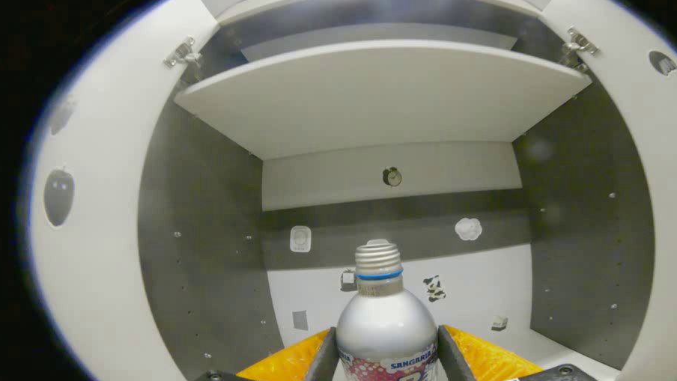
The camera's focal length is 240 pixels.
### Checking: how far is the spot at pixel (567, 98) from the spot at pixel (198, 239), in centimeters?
49.7

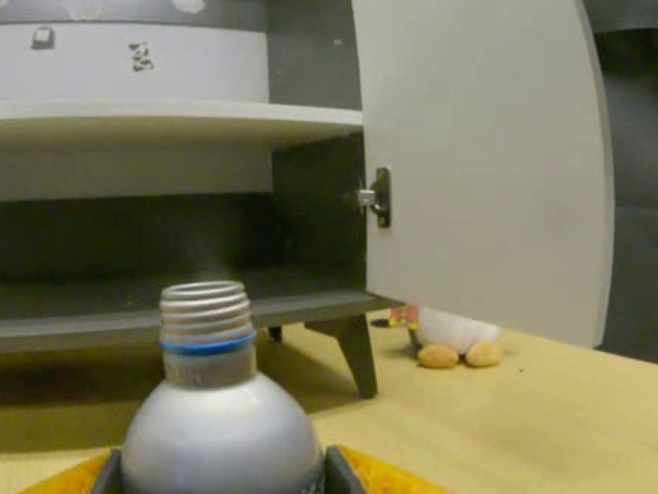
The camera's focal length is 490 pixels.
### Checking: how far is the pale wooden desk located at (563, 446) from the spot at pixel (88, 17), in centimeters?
81.5

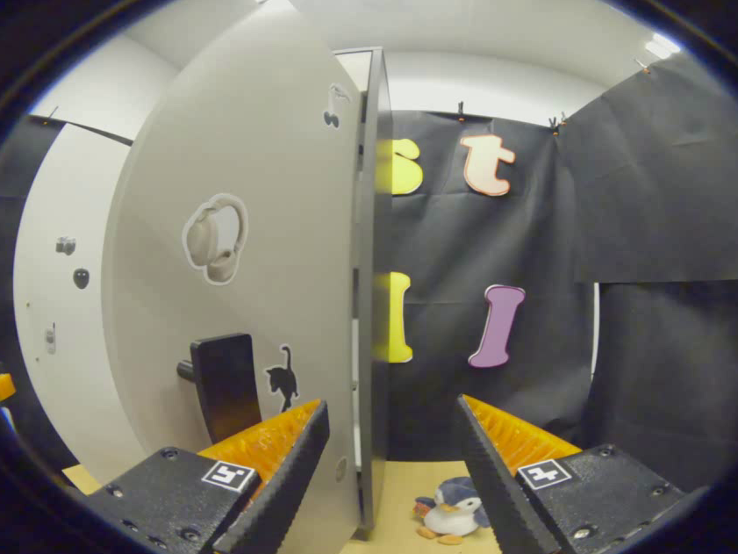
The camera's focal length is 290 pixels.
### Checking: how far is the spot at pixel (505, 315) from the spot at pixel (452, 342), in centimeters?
19.6

